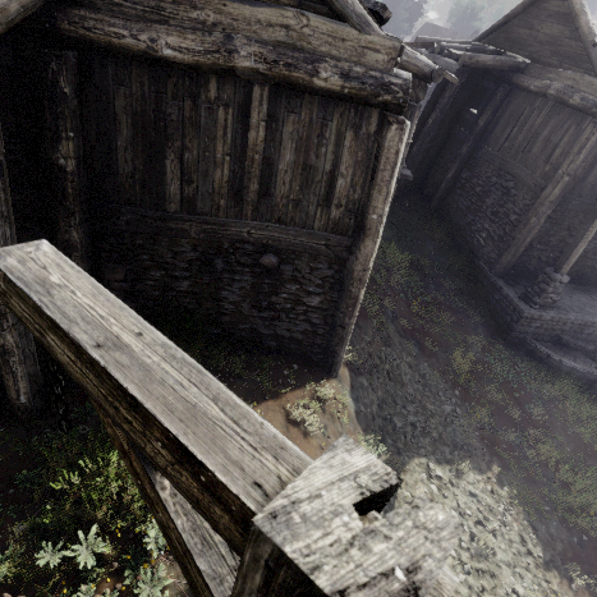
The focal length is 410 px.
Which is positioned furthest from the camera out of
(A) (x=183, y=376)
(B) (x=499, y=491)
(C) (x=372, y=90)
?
(B) (x=499, y=491)

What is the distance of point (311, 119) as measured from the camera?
6120mm

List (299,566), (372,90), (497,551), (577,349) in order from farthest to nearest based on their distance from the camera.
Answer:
1. (577,349)
2. (497,551)
3. (372,90)
4. (299,566)

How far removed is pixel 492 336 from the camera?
44.4 feet

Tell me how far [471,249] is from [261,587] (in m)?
16.6

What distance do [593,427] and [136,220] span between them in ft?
41.7

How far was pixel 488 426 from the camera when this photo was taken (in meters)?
10.8

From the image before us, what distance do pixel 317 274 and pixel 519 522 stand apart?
7.27m

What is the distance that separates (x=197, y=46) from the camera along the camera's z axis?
213 inches

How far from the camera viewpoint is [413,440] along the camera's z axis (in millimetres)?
9695

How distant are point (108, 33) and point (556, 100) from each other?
546 inches

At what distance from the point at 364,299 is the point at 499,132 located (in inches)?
381

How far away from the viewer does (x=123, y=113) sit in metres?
5.86

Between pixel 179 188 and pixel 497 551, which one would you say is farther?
pixel 497 551

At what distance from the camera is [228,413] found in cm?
98

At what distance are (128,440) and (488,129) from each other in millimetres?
18569

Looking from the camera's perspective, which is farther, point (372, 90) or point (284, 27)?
point (372, 90)

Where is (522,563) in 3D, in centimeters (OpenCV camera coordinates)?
(463, 551, 842)

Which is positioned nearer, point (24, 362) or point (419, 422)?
point (24, 362)

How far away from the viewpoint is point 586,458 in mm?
11040

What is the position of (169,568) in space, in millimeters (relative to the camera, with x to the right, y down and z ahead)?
(-1534, 3193, 4640)

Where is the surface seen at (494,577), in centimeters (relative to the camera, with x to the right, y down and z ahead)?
(387, 555, 801)

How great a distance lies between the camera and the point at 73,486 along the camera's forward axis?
4.69m
